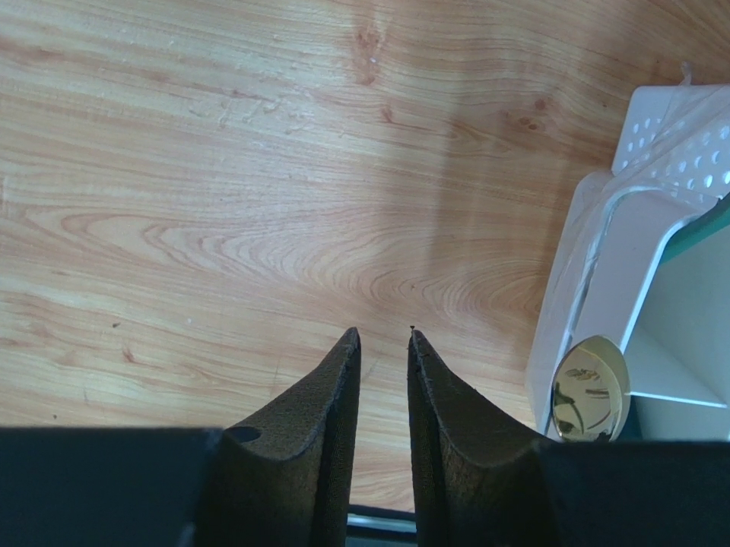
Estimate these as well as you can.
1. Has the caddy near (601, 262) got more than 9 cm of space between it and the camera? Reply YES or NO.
YES
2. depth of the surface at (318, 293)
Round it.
Approximately 29 cm
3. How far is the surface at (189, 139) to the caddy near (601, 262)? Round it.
Approximately 21 cm
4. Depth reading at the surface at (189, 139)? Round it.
Approximately 26 cm
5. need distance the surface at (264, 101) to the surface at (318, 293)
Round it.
Approximately 11 cm
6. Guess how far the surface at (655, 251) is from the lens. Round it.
Approximately 14 cm
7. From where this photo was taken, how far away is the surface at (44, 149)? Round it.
Approximately 26 cm
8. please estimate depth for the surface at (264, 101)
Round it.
Approximately 25 cm
